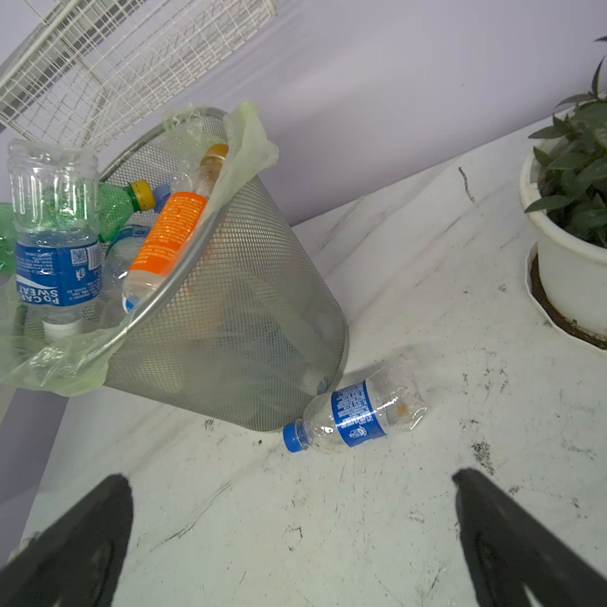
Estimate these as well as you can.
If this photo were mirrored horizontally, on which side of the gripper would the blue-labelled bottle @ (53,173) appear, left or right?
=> right
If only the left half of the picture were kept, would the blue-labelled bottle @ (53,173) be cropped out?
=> no
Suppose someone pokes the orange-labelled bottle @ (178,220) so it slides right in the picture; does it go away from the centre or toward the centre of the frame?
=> toward the centre
